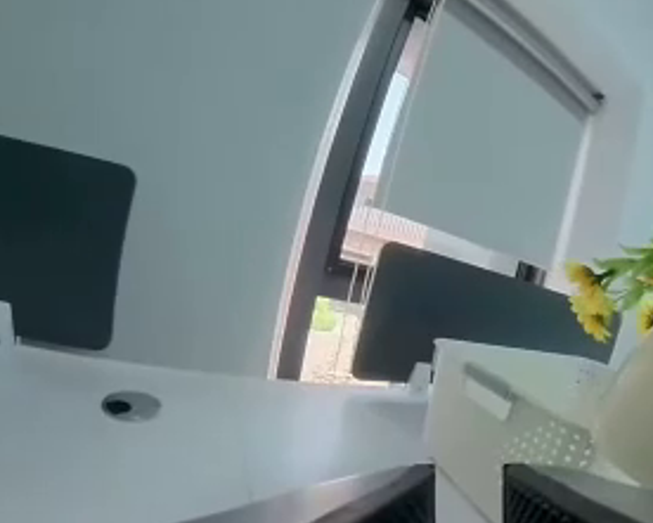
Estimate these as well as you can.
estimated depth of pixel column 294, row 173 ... 69 centimetres
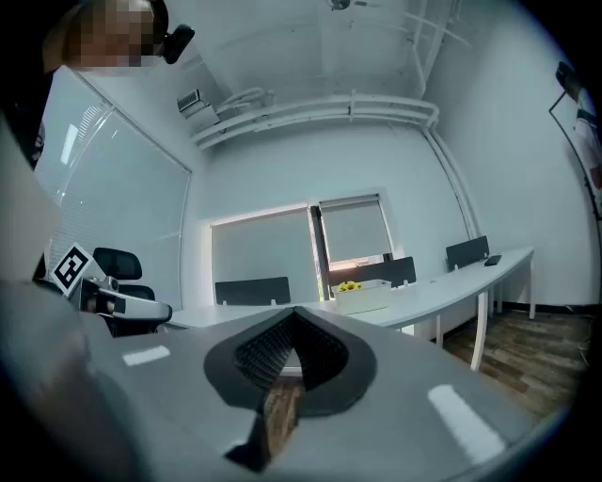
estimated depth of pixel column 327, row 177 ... 142 centimetres
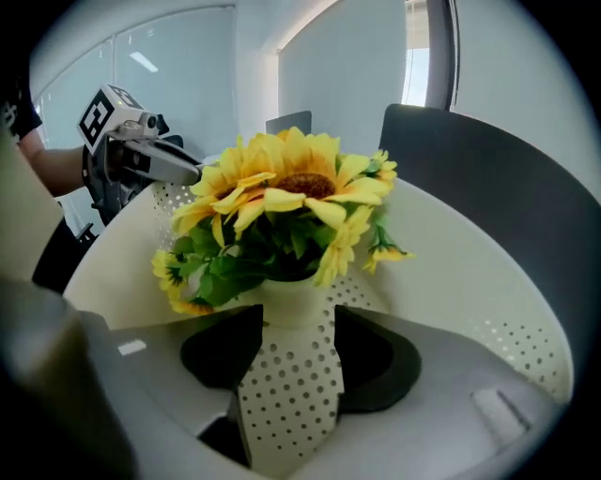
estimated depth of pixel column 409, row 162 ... 20 centimetres
